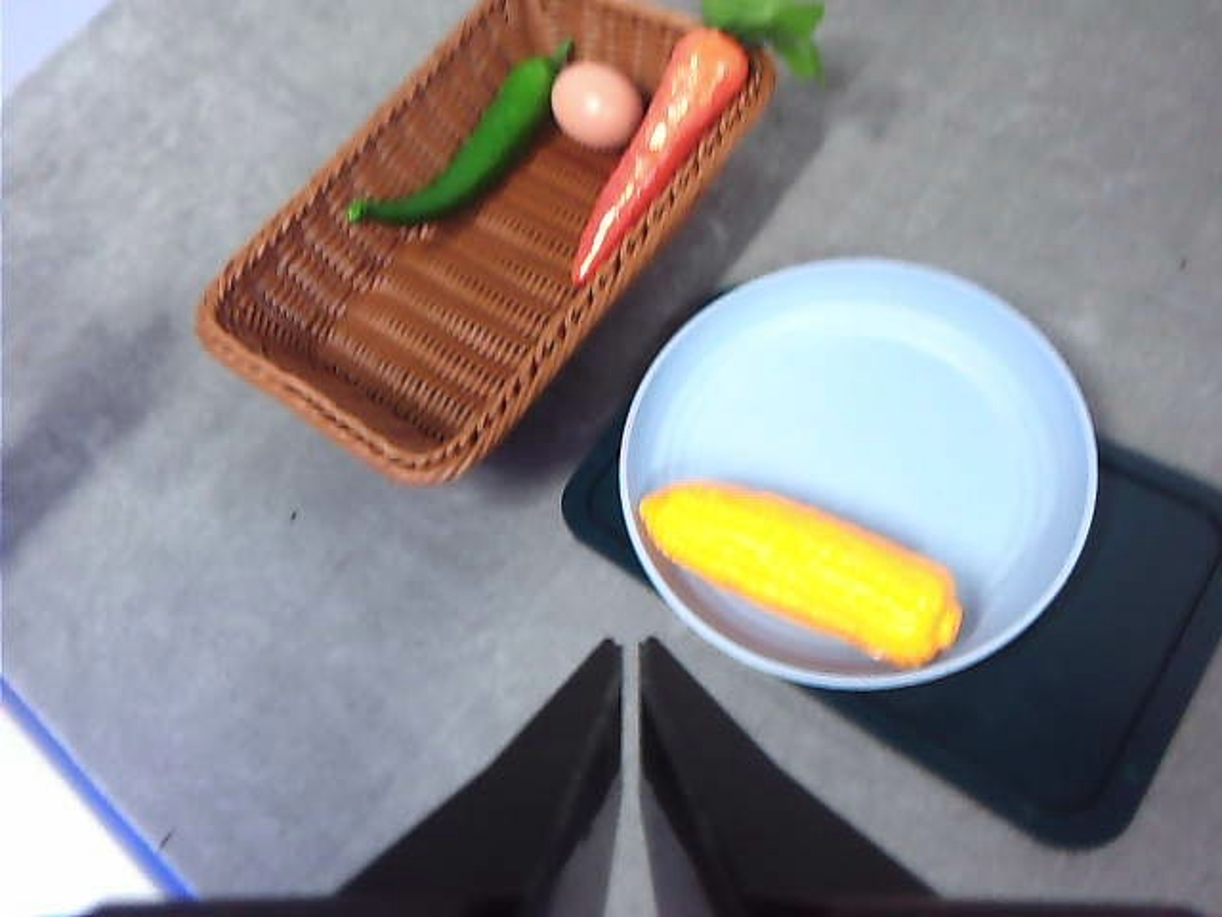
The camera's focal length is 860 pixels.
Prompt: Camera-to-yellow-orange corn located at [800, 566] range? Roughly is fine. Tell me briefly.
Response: Roughly 34 cm.

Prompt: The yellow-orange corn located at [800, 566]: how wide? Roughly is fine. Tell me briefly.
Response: Probably around 5 cm.

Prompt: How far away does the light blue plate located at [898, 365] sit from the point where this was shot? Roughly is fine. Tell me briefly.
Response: It's 42 cm away.

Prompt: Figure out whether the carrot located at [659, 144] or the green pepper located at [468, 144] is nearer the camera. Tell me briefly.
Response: the carrot

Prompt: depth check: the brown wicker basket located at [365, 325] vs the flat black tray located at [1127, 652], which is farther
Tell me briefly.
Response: That would be the brown wicker basket.

